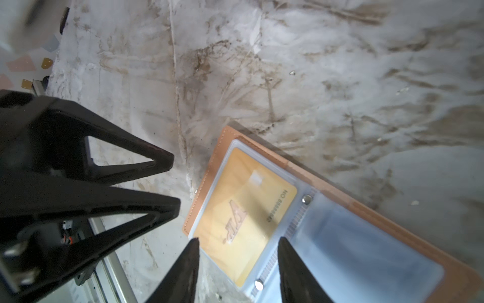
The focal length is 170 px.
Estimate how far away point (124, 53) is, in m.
0.22
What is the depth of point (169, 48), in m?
0.18
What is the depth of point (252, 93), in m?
0.14
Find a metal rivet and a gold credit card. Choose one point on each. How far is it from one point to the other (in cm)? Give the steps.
Metal rivet: pixel (306, 198), depth ≈ 11.7 cm
Gold credit card: pixel (252, 196), depth ≈ 12.9 cm
Offset in the image plane ≈ 3.6 cm
Depth offset = 12.9 - 11.7 = 1.2 cm
Distance = sqrt(offset in the image plane^2 + depth offset^2) = sqrt(3.6^2 + 1.2^2) = 3.8 cm
